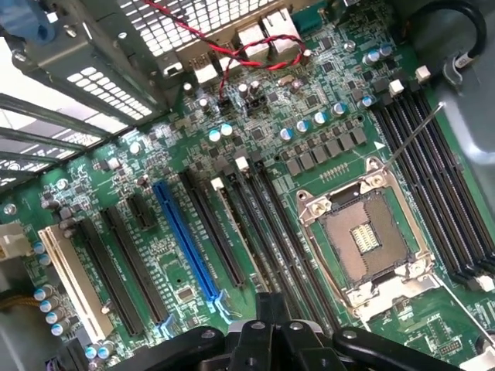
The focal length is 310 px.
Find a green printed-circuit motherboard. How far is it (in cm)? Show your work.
Pixel: (289, 205)
Edges: (115, 351), (455, 141)
Size in pixels = √((455 - 115)² + (351 - 141)²) = 400 px
True size ≈ 29.3 cm
Distance from the camera = focal length × true size / size in pixels = 310 × 29.3 / 400 = 22.7 cm
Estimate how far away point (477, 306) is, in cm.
22.2
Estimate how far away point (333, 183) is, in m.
0.220
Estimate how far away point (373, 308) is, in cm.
21.0
